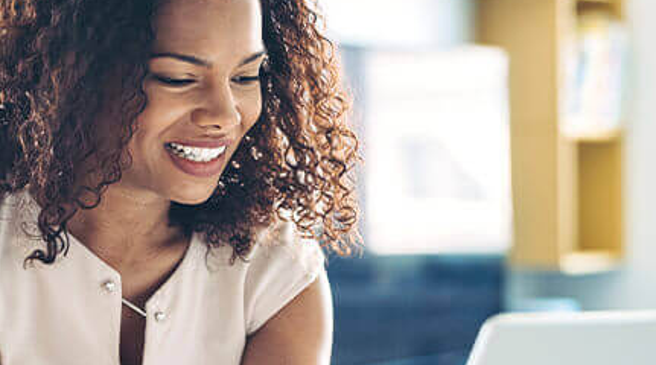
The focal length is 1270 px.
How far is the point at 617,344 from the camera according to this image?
0.87 m

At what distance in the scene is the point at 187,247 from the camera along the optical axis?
4.32ft

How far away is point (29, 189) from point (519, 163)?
9.06 feet

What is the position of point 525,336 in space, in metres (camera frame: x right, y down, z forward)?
(0.12, 0.10, 0.80)

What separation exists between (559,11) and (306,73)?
2.50 m

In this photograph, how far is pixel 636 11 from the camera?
4.03m

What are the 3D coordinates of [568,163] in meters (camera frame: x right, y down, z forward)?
(0.71, -0.05, 3.86)

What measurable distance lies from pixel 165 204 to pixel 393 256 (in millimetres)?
1925

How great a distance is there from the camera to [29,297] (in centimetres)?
121

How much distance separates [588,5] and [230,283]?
3.07 m

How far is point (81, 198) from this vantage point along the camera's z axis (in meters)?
1.22

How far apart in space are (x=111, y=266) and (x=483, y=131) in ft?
7.71

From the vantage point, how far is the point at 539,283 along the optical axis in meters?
4.12

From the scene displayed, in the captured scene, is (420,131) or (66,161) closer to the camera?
(66,161)

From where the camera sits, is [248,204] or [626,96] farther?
[626,96]

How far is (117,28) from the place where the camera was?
1156mm

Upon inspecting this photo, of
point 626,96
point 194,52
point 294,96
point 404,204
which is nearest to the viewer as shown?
point 194,52

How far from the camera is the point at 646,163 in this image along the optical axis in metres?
4.00

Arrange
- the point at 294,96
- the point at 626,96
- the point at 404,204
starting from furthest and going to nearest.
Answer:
the point at 626,96
the point at 404,204
the point at 294,96

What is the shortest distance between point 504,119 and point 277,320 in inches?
93.9

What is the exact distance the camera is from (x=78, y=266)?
1.24 meters

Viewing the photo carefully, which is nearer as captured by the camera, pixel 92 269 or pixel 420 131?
pixel 92 269

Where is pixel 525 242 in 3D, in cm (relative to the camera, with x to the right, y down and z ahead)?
(59, 18, 385)
